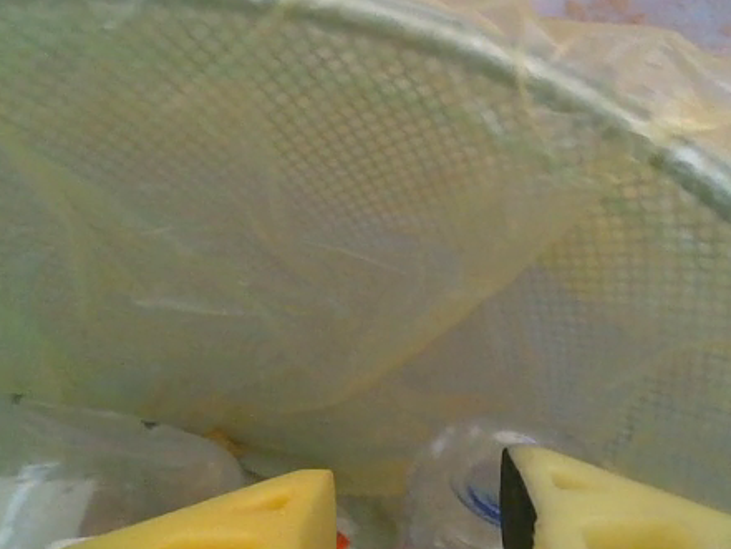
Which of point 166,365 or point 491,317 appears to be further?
point 166,365

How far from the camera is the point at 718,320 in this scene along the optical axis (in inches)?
4.75

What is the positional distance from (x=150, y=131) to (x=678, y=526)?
0.108 m

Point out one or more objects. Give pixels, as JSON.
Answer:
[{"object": "clear bottle", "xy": [458, 524]}]

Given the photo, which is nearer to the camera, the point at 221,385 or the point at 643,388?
the point at 643,388

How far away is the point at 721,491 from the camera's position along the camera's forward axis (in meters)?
0.141

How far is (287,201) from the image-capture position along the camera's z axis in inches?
5.72

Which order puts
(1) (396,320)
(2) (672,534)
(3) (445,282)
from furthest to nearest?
(1) (396,320)
(3) (445,282)
(2) (672,534)

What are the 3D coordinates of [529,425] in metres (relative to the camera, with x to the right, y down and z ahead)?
(0.048, 0.044, 0.189)

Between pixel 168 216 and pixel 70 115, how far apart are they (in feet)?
0.117

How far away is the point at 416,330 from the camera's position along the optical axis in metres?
0.182

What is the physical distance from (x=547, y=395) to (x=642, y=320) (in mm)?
46

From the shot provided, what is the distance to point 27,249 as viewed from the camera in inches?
5.77

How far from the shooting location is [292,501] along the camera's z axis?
7.8 centimetres

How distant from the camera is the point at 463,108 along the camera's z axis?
0.386ft

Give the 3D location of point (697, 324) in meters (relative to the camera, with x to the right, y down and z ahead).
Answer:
(0.065, 0.010, 0.125)

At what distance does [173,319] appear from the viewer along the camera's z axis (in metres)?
0.194

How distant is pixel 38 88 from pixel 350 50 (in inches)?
2.08
